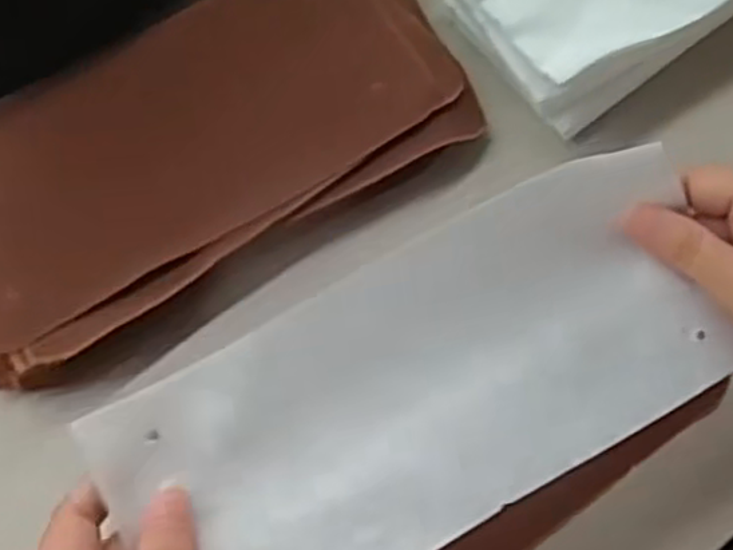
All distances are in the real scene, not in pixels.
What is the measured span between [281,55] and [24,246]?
0.163 metres

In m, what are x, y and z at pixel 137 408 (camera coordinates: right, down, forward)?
(-0.086, 0.051, 0.362)

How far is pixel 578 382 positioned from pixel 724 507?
119mm

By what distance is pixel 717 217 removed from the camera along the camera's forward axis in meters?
0.352

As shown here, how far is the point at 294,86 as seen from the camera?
490 mm

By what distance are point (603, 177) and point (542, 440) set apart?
108 millimetres

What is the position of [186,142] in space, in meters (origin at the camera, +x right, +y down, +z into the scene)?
(-0.093, -0.070, 0.492)

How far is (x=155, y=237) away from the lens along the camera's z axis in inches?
18.57

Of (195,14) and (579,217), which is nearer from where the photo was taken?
(579,217)

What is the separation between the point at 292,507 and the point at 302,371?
5.3cm

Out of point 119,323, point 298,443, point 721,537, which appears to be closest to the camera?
point 298,443

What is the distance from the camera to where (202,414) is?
364 mm

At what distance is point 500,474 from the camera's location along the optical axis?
0.344 meters

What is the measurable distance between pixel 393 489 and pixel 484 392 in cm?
5.1

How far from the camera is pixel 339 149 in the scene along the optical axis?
469mm

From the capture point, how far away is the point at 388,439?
355 millimetres

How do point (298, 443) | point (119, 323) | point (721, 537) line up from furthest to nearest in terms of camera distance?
1. point (119, 323)
2. point (721, 537)
3. point (298, 443)

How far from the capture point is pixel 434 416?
0.356 m

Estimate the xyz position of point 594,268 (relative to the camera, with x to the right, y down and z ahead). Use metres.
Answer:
(0.093, -0.003, 0.360)

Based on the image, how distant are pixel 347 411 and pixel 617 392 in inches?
4.20

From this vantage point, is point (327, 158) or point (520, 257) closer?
point (520, 257)

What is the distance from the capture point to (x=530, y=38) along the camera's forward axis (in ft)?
1.460

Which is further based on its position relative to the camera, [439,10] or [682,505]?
[439,10]
